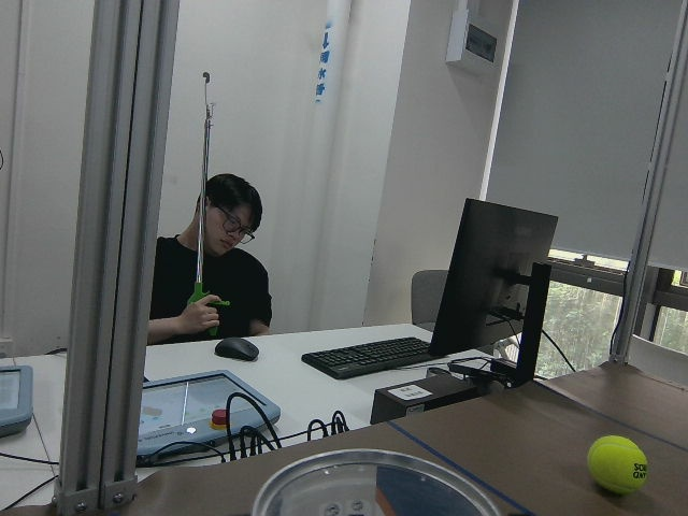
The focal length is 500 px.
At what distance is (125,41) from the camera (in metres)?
0.403

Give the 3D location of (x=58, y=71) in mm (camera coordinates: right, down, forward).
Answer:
(-1161, -767, 2021)

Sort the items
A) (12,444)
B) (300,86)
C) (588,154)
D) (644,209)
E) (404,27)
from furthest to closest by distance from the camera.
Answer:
(300,86), (588,154), (404,27), (644,209), (12,444)

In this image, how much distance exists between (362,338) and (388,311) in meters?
1.028

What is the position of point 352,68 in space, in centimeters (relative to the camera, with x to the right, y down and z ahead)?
(3.9, -95.0, 247.1)

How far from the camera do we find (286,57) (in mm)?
2654

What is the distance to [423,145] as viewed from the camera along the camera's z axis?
8.072 ft

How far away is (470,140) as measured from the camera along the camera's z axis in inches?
105.91

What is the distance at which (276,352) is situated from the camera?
1.281 meters

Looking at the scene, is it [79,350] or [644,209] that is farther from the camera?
[644,209]

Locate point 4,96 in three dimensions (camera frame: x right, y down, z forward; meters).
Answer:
(-1.316, -0.636, 1.924)

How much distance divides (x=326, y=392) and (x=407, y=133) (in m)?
1.614

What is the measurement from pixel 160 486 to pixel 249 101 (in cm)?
232.9

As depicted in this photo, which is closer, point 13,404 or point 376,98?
point 13,404

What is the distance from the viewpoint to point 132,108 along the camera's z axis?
16.43 inches

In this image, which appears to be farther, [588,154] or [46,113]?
[588,154]

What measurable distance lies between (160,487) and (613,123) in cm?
257.3

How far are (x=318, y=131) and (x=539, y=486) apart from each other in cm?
211.1

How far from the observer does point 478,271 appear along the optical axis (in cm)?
100.7

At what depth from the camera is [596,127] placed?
8.095ft

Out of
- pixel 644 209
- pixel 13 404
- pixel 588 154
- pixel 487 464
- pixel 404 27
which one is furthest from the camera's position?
pixel 588 154

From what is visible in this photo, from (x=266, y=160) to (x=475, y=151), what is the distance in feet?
3.758

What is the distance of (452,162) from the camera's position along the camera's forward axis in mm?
2628
